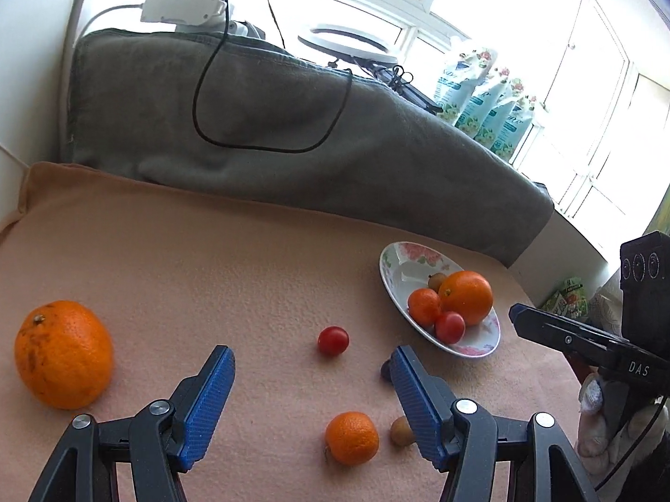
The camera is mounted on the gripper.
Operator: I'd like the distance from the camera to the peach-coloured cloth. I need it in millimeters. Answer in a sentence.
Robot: The distance between the camera and the peach-coloured cloth comes out to 240 mm.
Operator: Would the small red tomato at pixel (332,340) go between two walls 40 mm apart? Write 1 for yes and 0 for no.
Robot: 1
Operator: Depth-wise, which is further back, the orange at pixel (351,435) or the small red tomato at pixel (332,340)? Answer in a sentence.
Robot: Comparing how far the orange at pixel (351,435) and the small red tomato at pixel (332,340) are from the camera, the farther is the small red tomato.
